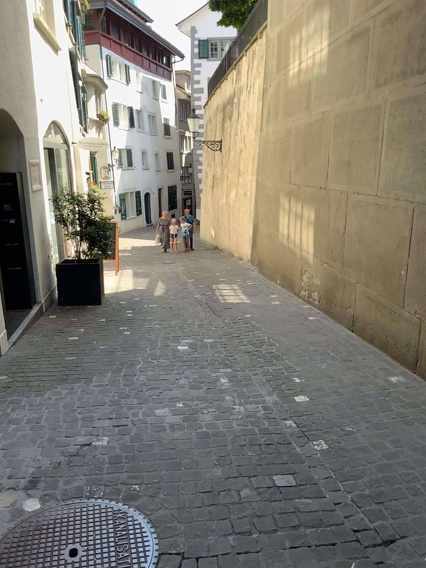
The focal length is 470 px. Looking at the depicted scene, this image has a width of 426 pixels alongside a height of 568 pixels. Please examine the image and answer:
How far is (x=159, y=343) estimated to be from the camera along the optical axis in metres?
4.81

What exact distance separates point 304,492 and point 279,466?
0.26 m

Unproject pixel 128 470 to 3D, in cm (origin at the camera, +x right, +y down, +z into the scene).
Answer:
(-47, 104, 262)

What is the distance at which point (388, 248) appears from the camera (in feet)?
13.7

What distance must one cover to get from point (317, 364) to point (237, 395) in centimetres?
97

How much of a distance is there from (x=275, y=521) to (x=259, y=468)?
44 centimetres

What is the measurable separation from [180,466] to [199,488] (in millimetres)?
229

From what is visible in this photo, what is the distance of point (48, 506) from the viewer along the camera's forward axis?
233 centimetres

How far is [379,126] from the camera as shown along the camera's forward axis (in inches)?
170

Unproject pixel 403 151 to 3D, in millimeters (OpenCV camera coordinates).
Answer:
(1544, -1069, 3842)

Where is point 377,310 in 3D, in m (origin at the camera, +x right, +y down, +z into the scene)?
(1.54, 0.27, 4.45)

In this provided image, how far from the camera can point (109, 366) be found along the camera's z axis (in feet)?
13.7

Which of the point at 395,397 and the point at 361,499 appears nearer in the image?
the point at 361,499

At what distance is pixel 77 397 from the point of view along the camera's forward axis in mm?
3539

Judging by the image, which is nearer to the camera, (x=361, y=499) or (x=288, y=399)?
(x=361, y=499)

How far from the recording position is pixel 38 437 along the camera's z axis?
9.71 ft

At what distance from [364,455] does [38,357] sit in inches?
119

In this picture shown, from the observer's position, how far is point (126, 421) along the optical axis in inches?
125

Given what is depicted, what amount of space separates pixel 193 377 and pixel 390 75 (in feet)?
10.2

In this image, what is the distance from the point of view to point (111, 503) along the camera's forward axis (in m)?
2.35
